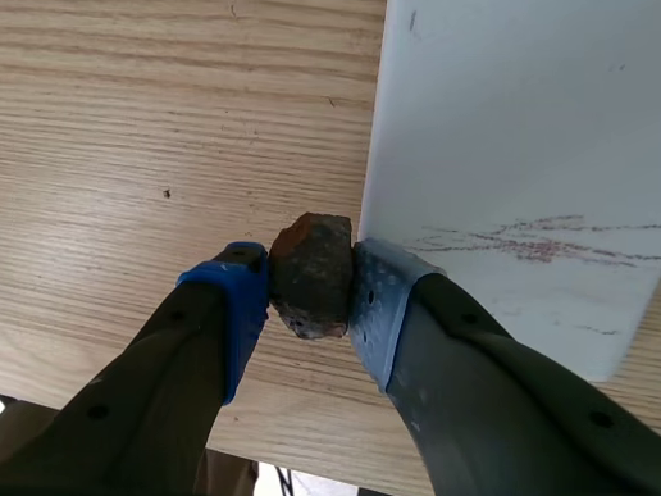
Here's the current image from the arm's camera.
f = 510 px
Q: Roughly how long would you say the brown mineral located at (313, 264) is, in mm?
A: approx. 34 mm
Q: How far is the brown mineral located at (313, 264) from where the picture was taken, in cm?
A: approx. 12.4 cm
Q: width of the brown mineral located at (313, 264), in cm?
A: approx. 2.1 cm
